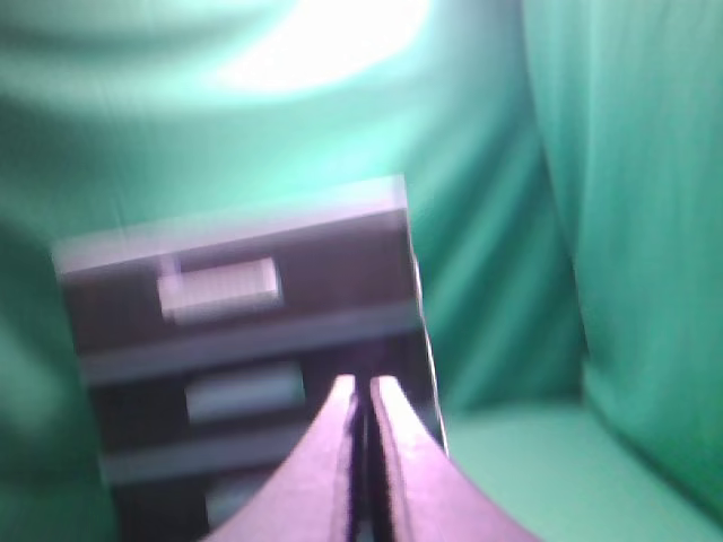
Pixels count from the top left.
### The spot at pixel (441, 77) vs the spot at pixel (118, 325): is the first one farther from the camera? Return a boolean.
True

### Say the depth of the spot at pixel (502, 131). A rough figure will do.
~692 mm

### Given 1400 mm, is the spot at pixel (528, 311) nearer the camera than that? Return a boolean.
True

### Depth reading at the spot at pixel (185, 142)? A rough figure will do.
~707 mm

### The spot at pixel (375, 102) and the spot at pixel (23, 454): which of them is farther from the lens?
The spot at pixel (23, 454)

### Based on this photo, what's the distance between the spot at pixel (502, 131) and the spot at pixel (441, 77)? A rough figure will do.
~101 mm

### Judging from the image, how far is the spot at pixel (528, 311) from the spot at pixel (118, 325)? A rough figure will do.
~482 mm

